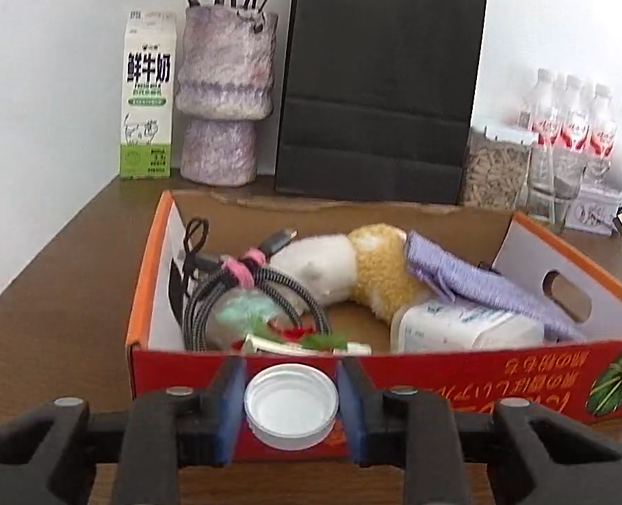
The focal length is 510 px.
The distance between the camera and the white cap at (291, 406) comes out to 13.3 cm.
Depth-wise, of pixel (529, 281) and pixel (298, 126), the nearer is pixel (529, 281).
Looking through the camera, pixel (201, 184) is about 68.4 cm away.
